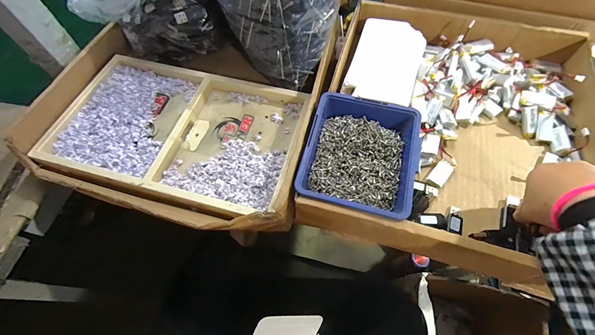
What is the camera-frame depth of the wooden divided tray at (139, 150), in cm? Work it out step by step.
Opposite edges: (39, 138), (290, 192)
True size across the line of sight ≈ 35.3 cm
Apparent size = √((290 - 39)² + (192 - 138)²) = 257 px
Focal length ≈ 270 px
Distance from the camera = focal length · true size / apparent size = 270 · 35.3 / 257 = 37.1 cm
